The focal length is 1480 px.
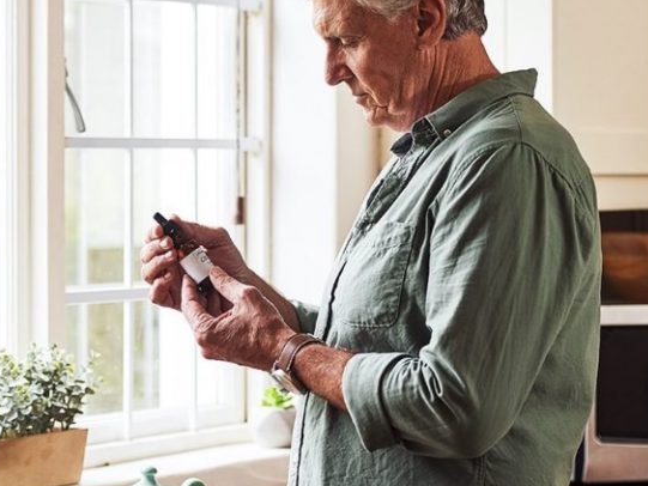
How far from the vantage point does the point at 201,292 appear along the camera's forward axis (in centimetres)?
173

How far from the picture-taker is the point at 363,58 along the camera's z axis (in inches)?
62.1

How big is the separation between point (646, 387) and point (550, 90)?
1.85 feet

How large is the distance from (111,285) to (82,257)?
0.08m

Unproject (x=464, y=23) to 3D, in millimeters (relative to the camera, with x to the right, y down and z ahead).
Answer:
(149, -233, 1572)

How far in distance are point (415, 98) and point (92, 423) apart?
1188 millimetres

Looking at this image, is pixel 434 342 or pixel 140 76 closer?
pixel 434 342

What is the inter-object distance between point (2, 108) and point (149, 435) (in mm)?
645

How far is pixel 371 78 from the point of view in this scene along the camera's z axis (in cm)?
159

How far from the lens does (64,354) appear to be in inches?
91.7

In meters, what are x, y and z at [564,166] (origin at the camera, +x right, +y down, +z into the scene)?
(0.24, -0.08, 1.47)

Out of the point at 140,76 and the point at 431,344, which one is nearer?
the point at 431,344

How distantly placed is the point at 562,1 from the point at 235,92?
2.07ft

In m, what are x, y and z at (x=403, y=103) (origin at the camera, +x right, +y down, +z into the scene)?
(0.09, -0.15, 1.60)

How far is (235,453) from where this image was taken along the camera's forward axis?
8.70ft

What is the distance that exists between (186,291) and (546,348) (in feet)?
1.47

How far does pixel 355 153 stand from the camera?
2.81m

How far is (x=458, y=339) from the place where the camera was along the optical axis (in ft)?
4.53

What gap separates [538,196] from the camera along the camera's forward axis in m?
1.43

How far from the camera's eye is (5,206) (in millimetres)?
2418

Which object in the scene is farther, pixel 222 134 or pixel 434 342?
pixel 222 134
